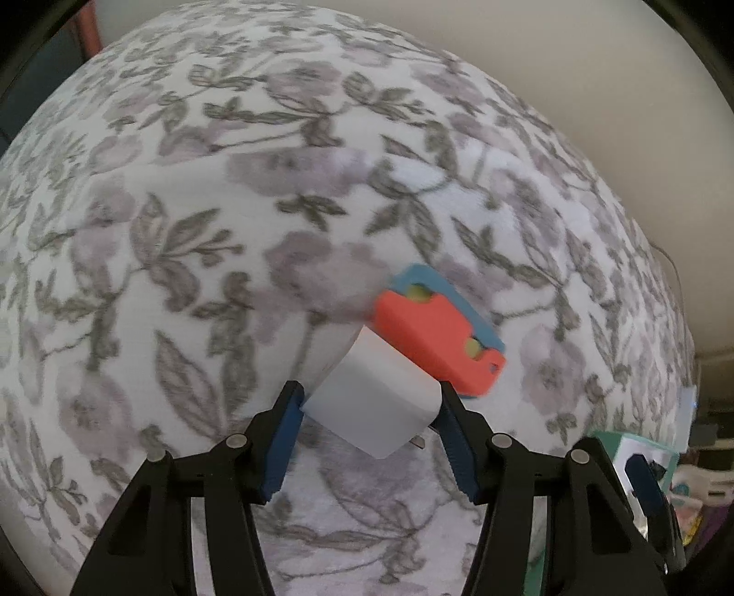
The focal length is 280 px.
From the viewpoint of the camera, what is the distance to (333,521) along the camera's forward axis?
116 mm

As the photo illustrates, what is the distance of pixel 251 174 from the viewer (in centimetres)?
13.0

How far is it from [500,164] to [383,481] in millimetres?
229

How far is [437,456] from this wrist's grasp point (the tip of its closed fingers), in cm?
5.6

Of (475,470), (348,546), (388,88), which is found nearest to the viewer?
(475,470)

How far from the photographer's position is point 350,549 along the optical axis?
114 millimetres

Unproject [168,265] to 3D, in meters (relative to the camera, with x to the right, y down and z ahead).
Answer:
(-0.105, -0.026, 0.121)

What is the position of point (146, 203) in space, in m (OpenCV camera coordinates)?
(-0.131, -0.066, 0.120)

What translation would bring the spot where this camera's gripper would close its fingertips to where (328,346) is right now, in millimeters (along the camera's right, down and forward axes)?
(-18, -20, 3)

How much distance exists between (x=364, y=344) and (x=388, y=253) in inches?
2.69

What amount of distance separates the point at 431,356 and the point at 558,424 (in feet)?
0.412

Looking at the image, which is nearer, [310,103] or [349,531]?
[349,531]

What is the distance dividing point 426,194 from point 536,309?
0.103 metres

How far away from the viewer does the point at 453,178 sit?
153 millimetres

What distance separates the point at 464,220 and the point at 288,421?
0.148 metres

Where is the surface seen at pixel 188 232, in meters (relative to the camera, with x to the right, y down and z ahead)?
(-0.096, -0.045, 0.126)

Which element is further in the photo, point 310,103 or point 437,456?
point 310,103

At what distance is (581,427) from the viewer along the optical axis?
0.519 feet

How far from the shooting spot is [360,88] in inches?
6.77

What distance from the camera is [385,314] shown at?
0.402 ft

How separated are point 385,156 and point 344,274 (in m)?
0.075

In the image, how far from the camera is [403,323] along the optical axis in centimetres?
12.1

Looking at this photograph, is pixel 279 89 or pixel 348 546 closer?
pixel 348 546

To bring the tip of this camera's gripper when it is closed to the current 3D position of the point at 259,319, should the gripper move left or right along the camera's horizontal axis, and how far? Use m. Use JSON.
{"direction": "left", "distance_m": 0.051}

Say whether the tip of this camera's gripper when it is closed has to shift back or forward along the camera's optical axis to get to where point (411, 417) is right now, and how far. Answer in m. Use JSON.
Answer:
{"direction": "back", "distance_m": 0.034}

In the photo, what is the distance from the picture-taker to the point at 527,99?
9.07 inches

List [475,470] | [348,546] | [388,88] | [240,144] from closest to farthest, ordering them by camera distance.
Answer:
1. [475,470]
2. [348,546]
3. [240,144]
4. [388,88]
